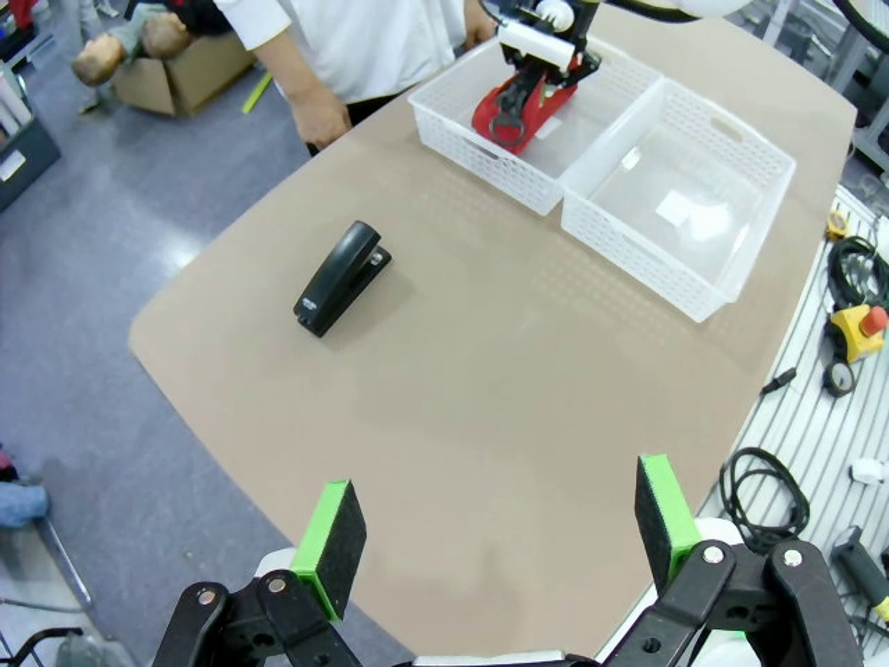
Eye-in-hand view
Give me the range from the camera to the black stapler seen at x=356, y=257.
Somewhere near 48.5 centimeters.

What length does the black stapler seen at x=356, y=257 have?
I'd say 11.6 centimeters.

